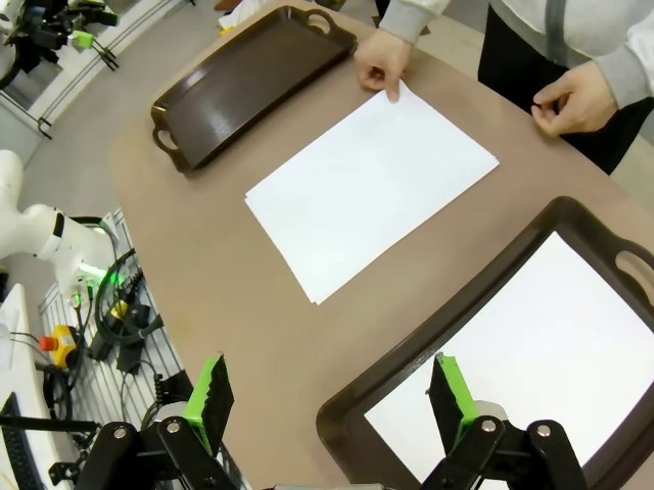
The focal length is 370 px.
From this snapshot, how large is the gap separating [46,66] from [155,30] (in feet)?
4.46

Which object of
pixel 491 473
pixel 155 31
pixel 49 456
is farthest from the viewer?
pixel 155 31

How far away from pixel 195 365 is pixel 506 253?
0.41 metres

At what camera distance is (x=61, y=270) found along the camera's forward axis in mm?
692

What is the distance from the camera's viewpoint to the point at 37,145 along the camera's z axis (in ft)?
10.61

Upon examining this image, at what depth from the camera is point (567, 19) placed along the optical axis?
0.36 meters

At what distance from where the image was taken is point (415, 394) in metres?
0.36

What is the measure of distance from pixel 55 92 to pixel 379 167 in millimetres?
4521

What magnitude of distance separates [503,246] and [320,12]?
0.57 metres

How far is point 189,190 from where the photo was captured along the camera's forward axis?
1.931ft

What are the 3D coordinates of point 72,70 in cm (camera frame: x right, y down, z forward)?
(-292.9, -210.5, 305.9)

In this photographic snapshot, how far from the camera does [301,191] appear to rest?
50.7cm

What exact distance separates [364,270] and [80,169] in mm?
3060

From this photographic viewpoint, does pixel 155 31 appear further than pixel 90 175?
Yes

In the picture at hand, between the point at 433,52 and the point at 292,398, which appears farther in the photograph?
the point at 433,52

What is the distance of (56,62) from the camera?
2733mm

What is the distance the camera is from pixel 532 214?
1.279ft

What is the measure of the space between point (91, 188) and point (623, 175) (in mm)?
3239

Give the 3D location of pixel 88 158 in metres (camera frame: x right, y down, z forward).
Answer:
(-2.010, -0.810, 2.532)

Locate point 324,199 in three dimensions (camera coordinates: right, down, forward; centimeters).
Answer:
(-0.7, -7.6, 49.1)

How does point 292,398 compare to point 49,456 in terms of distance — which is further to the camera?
point 49,456

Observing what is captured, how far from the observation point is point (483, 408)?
0.316ft

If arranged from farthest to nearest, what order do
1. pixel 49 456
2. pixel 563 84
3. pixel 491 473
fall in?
pixel 49 456, pixel 563 84, pixel 491 473
